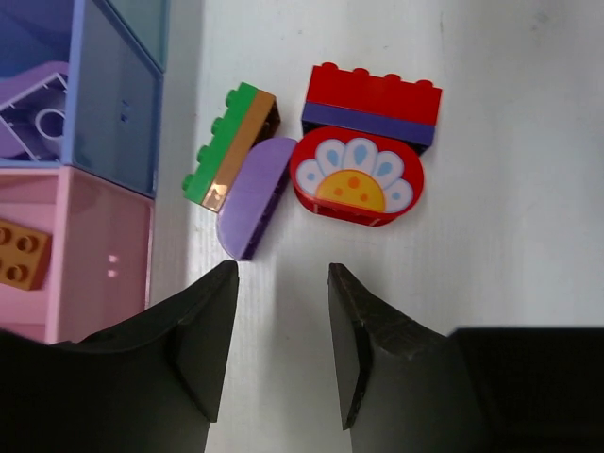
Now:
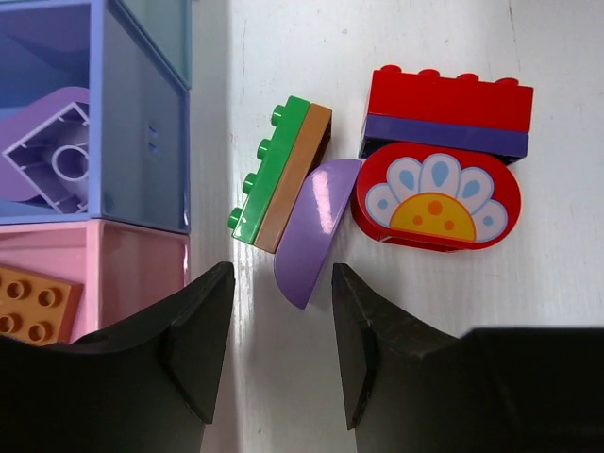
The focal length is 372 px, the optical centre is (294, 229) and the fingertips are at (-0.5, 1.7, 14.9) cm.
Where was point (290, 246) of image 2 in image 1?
[233, 207]
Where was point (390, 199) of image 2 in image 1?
[317, 173]
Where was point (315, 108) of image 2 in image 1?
[262, 93]
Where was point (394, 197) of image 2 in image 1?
[320, 172]
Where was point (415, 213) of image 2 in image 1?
[337, 186]
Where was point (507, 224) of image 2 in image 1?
[411, 199]
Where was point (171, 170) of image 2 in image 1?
[141, 140]
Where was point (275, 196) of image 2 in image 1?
[222, 165]
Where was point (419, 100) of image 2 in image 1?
[348, 93]
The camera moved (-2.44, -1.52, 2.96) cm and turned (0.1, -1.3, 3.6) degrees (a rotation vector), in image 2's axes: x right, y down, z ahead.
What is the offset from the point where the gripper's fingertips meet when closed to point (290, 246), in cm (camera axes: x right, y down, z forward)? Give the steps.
In image 1: (233, 207)
Lens distortion: small
Without the rotation = (233, 207) rotated by (-0.1, 1.3, -3.6) degrees = (240, 211)
Disparity in x = 240 − 290 = -50 px
Pixels from centre = 240 − 294 = -54 px
Depth = (focal length × move right − pixels from centre × move ahead) / disparity = (372 × (-2.44) − (-54) × 2.96) / (-50) = (-907.68 − (-159.84)) / (-50) = -747.84 / (-50) = 15.0 cm
Right of the camera = (x − centre x) × depth / focal length = (290 − 294) × 15.0 / 372 = -0.2 cm
Down from the camera = (y − centre y) × depth / focal length = (246 − 229) × 15.0 / 372 = 0.7 cm
From the fingertips = (right, down, depth) − fingertips = (-0.2, 0.7, 15.0) − (-0.5, 1.7, 14.9) = (0.3, -1.0, 0.1) cm
Is that point where the fingertips would close? maybe
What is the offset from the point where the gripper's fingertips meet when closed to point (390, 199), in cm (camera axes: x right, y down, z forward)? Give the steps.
In image 1: (317, 173)
Lens distortion: small
Without the rotation = (317, 173) rotated by (-0.1, 1.3, -3.6) degrees = (322, 172)
Disparity in x = 322 − 390 = -68 px
Pixels from centre = 322 − 294 = 28 px
Depth = (focal length × move right − pixels from centre × move ahead) / disparity = (372 × (-2.44) − 28 × 2.96) / (-68) = (-907.68 − 82.88) / (-68) = -990.56 / (-68) = 14.6 cm
Right of the camera = (x − centre x) × depth / focal length = (390 − 294) × 14.6 / 372 = 3.8 cm
Down from the camera = (y − centre y) × depth / focal length = (199 − 229) × 14.6 / 372 = -1.2 cm
From the fingertips = (right, down, depth) − fingertips = (3.8, -1.2, 14.6) − (-0.5, 1.7, 14.9) = (4.3, -2.9, -0.3) cm
Is that point where the fingertips would close? no
